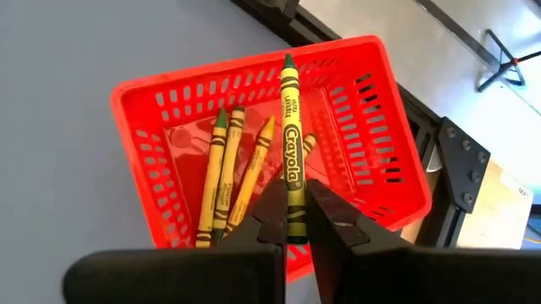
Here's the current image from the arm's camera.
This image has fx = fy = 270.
1. Would you say the red tray near (x=144, y=119) or the yellow-green crayon near (x=290, y=160) is farther from the camera?
The red tray.
2. Is point (x=490, y=136) further back in the scene than point (x=172, y=64)? (yes/no)
Yes.
3. If I'm looking through this camera, how far away is point (x=521, y=58)?
Approximately 1607 millimetres.
4. What's the camera depth reading for point (x=407, y=135)?
Approximately 169 millimetres.
5. Give me the range from the camera to point (x=358, y=156).
Approximately 205 millimetres.
6. So how far away from us is point (x=316, y=165) in this picture?
Approximately 206 millimetres.
